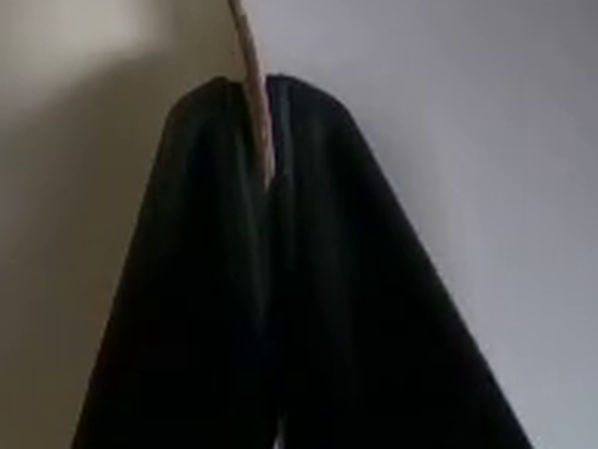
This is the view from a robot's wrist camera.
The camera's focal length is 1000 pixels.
- the point at (459, 25) distance to camera: 0.16 metres
- the point at (584, 123) z-depth: 0.16 metres
- lens-to-point at (74, 230) distance: 0.15 metres
- lens-to-point at (83, 175) distance: 0.15 metres
- straight-line distance the point at (538, 53) to the point at (83, 175): 0.07 metres
- the point at (450, 105) z distance from camera: 0.16 metres
